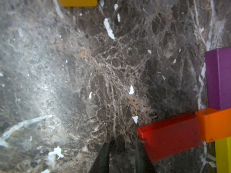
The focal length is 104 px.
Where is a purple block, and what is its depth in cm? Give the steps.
Location: (224, 78)
Opposite edges: (222, 47), (226, 108)
Apparent size = sqrt((226 - 222)^2 + (108 - 47)^2) = 61 px
Real size ≈ 5.9 cm
Depth = focal length * real size / apparent size = 104 * 5.9 / 61 = 10.1 cm
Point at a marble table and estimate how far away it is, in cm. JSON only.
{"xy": [54, 73], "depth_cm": 9.2}
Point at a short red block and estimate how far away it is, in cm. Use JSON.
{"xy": [168, 137], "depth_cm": 9.9}
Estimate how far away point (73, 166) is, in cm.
10.1
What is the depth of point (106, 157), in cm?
8.2
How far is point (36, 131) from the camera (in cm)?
9.3
